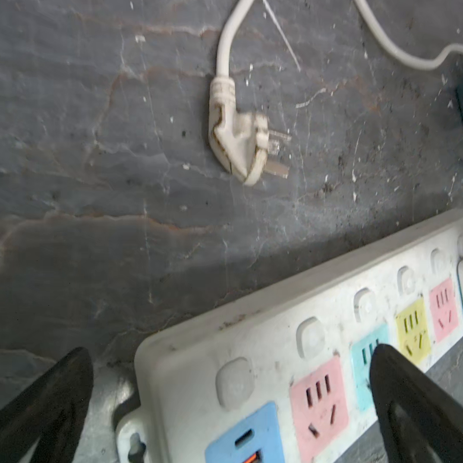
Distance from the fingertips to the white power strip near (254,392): 3 centimeters.
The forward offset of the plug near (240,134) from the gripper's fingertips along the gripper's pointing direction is 7 centimeters.
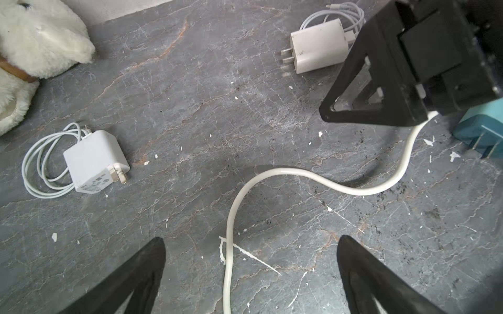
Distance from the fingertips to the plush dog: 31 centimeters.
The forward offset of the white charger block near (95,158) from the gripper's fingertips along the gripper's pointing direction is 11 centimeters.
